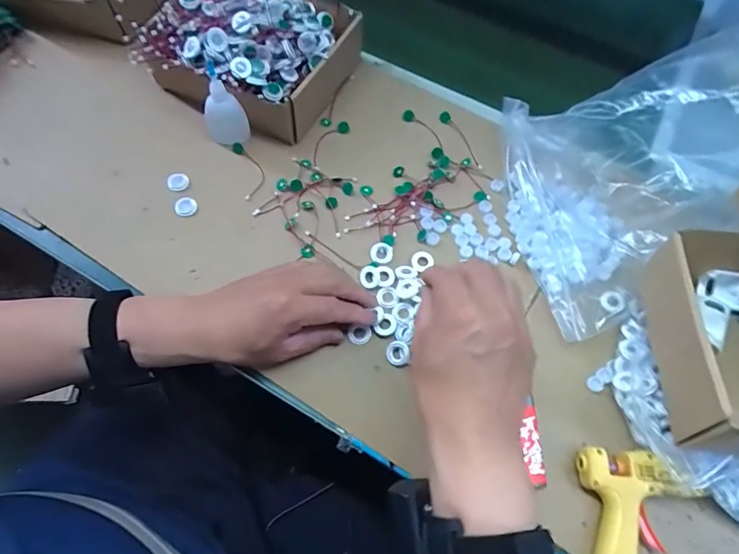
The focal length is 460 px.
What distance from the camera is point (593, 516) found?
1.278 ft

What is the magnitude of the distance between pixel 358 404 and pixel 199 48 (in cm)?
41.5

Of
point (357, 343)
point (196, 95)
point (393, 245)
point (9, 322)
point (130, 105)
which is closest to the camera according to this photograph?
point (9, 322)

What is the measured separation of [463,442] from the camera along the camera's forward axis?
0.29 meters

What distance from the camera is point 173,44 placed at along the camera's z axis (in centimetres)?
51.2

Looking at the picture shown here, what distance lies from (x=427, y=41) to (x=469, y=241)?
486 mm

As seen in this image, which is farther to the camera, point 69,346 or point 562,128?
point 562,128

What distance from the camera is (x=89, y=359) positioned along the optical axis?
37.3cm

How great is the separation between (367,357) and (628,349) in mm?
246

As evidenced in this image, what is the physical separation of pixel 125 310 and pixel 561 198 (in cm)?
46.2

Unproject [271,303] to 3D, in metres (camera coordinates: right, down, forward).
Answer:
(-0.083, 0.022, 0.390)

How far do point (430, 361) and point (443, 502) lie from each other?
0.09 metres

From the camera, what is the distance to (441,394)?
29.1cm

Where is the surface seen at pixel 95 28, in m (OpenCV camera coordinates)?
(-0.353, -0.320, 0.591)

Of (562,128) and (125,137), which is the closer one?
(562,128)

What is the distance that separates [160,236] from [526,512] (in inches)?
17.01

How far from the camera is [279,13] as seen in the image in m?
0.51

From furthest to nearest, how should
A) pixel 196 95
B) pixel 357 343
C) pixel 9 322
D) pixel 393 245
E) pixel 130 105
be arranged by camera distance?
pixel 130 105 > pixel 196 95 > pixel 393 245 > pixel 357 343 > pixel 9 322

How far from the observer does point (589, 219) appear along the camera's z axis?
0.50m

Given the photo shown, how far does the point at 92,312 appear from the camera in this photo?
38.7 centimetres

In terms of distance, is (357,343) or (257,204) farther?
(257,204)

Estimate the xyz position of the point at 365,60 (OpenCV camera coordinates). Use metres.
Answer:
(-0.006, -0.294, 0.623)

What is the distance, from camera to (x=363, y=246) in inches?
19.48
